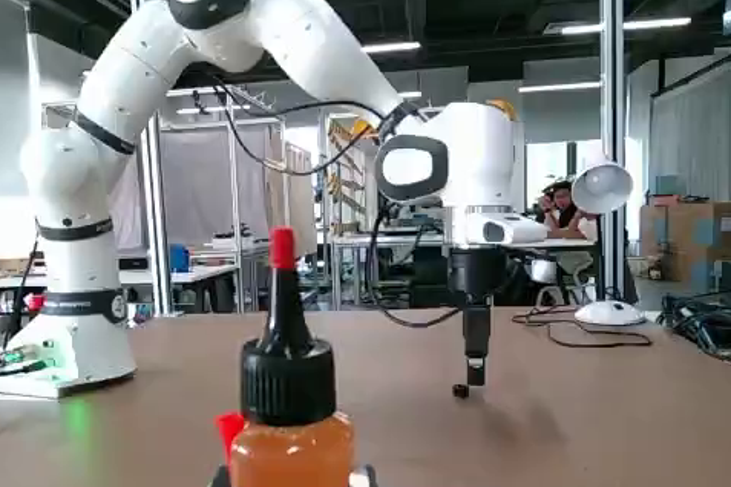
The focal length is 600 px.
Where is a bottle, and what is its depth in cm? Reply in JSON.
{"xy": [293, 444], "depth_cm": 12.2}
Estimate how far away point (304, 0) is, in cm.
74.9
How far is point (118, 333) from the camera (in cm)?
95.1
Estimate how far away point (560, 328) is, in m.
1.206
